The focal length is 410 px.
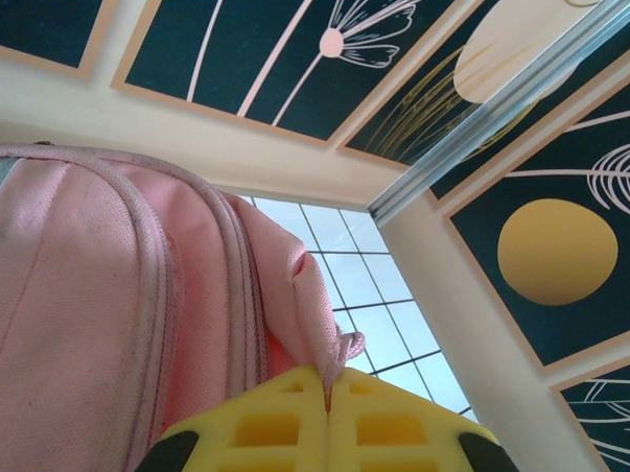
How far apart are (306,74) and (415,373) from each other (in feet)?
1.512

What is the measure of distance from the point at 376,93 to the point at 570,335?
492mm

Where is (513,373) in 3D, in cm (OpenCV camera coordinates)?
(34.5, 23.9, 70.9)

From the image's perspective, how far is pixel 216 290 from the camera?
0.446ft

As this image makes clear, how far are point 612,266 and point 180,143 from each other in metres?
0.654

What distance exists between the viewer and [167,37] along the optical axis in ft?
1.314

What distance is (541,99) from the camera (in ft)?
2.285

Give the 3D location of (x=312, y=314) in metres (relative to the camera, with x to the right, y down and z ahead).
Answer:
(0.000, 0.018, 0.097)

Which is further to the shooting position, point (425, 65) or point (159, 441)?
point (425, 65)

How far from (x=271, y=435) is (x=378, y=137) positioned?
2.168ft

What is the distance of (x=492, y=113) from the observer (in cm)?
73.5

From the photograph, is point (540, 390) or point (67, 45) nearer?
point (67, 45)

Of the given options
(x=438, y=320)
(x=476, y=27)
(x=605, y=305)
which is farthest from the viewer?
(x=438, y=320)

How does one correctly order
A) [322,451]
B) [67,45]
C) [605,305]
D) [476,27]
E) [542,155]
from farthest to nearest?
[542,155] → [605,305] → [476,27] → [67,45] → [322,451]

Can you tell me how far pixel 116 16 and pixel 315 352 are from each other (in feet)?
1.295

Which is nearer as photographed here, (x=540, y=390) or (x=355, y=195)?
(x=540, y=390)

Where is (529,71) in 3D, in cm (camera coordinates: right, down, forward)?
(35.9, -27.6, 68.6)

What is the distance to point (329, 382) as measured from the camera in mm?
81

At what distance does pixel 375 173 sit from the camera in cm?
79.1

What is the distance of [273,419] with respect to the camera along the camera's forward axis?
0.071 meters

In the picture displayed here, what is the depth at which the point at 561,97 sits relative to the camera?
0.675 m

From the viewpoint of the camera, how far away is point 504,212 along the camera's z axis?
0.736 meters

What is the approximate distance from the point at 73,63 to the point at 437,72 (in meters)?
0.470
